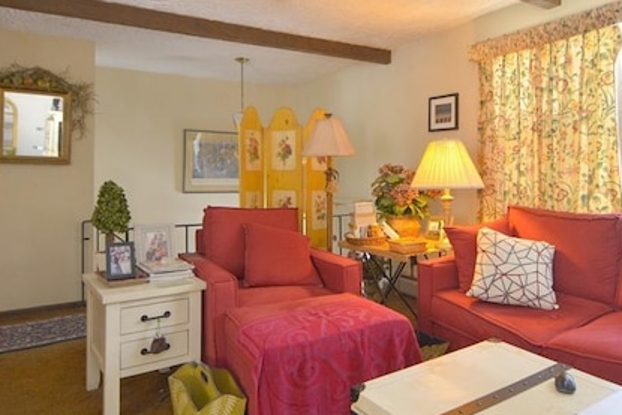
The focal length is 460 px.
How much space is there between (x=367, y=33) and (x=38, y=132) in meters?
2.84

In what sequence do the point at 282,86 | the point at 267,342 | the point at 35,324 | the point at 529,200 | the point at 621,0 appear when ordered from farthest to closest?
the point at 282,86, the point at 35,324, the point at 529,200, the point at 621,0, the point at 267,342

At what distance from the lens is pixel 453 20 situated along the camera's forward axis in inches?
134

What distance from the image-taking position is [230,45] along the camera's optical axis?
4.16m

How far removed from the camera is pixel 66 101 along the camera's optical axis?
396 cm

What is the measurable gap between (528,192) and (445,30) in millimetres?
1555

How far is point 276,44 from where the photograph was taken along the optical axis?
3837mm

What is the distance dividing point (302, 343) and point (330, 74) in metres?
3.96

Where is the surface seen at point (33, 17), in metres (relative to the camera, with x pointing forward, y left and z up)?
(3.41, 2.00, 1.39)

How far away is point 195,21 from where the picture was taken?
11.5 feet

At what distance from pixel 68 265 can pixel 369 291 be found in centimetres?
261

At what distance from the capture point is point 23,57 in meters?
3.83

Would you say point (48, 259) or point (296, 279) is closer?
point (296, 279)

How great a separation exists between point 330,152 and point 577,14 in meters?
2.03

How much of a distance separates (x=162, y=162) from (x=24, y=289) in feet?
6.67

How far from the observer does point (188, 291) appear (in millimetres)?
2368

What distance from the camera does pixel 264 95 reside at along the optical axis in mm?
6117

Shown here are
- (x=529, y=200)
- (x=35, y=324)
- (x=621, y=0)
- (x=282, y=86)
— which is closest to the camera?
(x=621, y=0)

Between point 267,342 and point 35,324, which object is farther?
point 35,324

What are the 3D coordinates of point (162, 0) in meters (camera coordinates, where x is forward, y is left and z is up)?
(3.15, 1.01, 1.43)

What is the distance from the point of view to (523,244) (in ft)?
7.73

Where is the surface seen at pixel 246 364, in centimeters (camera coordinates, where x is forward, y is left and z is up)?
(202, 26, -66)

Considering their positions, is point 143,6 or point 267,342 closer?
point 267,342
